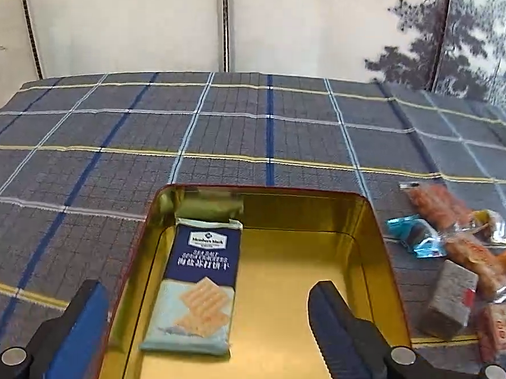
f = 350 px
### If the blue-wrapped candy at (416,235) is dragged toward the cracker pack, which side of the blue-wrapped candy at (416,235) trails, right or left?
Right.

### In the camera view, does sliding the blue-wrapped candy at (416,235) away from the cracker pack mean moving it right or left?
Right.

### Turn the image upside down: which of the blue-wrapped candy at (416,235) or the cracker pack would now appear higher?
The cracker pack.

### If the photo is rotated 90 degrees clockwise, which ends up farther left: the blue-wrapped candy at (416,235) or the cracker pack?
The cracker pack.

